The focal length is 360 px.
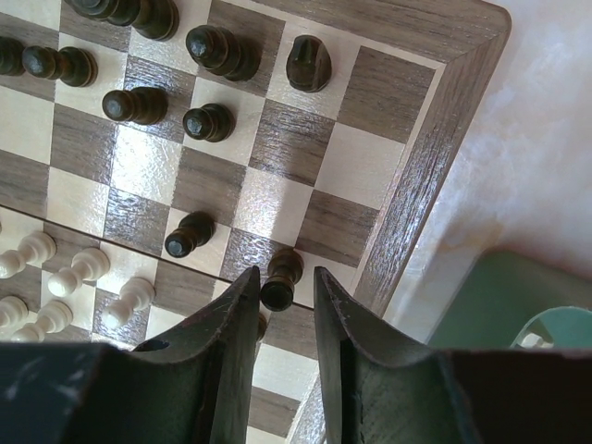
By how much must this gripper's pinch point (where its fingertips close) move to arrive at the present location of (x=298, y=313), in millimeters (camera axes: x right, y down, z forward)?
(5, 24, 32)

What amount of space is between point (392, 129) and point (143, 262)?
0.134 meters

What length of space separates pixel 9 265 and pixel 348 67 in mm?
171

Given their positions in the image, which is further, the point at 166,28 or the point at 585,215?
the point at 585,215

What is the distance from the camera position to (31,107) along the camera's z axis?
0.534ft

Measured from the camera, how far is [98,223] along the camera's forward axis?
17.7 cm

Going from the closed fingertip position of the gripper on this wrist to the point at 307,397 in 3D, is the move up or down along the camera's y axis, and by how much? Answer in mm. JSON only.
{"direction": "down", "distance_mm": 74}

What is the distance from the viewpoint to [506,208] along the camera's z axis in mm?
178

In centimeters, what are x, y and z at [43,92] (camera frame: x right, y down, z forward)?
(-11.3, -5.9, 16.0)

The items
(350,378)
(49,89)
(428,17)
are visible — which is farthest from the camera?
(49,89)

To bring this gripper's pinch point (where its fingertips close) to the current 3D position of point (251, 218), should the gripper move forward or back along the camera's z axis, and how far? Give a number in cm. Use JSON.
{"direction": "forward", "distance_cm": 1.9}

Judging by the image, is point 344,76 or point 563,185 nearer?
point 344,76

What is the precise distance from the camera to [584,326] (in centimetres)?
19.2

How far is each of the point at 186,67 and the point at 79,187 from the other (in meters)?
0.078

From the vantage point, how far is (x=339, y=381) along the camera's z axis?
0.241 ft

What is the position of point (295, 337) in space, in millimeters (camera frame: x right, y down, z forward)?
(0, 57, 185)

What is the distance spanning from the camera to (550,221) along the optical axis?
0.582 feet

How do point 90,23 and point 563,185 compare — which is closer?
point 90,23

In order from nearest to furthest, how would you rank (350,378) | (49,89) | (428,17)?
(350,378), (428,17), (49,89)

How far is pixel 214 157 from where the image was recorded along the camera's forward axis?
0.161 meters

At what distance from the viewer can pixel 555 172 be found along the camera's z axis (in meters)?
0.170

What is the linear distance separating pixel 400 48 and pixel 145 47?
0.103 meters

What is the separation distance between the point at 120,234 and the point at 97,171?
0.104 ft

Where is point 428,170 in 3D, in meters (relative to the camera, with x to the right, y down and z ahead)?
(0.056, -0.023, 0.152)

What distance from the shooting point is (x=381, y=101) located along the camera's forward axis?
0.145m

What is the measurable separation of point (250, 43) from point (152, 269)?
0.116 meters

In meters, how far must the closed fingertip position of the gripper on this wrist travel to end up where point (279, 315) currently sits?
0.042
